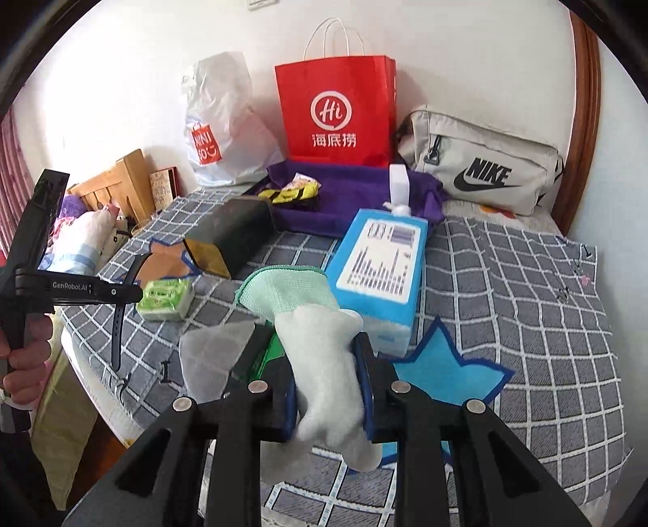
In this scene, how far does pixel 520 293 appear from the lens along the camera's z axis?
255 millimetres

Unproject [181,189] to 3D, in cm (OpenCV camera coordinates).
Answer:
(-59.7, -35.0, 83.3)

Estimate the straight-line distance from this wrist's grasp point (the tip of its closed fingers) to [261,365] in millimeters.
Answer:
121

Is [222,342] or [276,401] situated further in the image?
[222,342]

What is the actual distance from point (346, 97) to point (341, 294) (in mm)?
401

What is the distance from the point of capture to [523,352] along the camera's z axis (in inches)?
7.89

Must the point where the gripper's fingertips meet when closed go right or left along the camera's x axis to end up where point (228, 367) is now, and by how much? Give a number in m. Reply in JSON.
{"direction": "left", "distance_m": 0.103}

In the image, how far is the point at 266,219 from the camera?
354mm

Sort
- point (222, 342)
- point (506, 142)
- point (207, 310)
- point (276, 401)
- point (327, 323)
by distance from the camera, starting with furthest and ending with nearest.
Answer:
point (506, 142), point (207, 310), point (222, 342), point (327, 323), point (276, 401)

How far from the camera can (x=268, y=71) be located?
465 mm

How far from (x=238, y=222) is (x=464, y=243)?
1.042 ft

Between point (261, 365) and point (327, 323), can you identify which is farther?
point (261, 365)

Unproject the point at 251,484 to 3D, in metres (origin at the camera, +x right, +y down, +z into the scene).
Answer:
(-0.018, 0.049, 0.041)

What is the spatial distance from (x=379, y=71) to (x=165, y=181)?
2.792ft

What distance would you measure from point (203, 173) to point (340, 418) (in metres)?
0.637

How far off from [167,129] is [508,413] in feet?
3.671

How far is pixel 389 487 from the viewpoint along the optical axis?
13.5 centimetres

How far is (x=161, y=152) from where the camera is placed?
0.731 metres

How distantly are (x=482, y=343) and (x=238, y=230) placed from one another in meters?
0.315

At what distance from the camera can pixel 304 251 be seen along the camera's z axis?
0.346m

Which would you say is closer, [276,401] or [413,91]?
[276,401]

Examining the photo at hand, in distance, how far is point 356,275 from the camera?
226 millimetres

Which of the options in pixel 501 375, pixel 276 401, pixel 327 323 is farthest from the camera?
pixel 501 375

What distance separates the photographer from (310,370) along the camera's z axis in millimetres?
89

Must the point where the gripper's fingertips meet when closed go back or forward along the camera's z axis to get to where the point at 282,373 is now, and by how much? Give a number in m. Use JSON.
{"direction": "back", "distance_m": 0.041}

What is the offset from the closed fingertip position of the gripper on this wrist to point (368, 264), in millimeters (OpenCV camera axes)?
(36, -47, 105)

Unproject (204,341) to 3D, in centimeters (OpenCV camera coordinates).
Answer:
(-13.9, 7.3, 24.6)
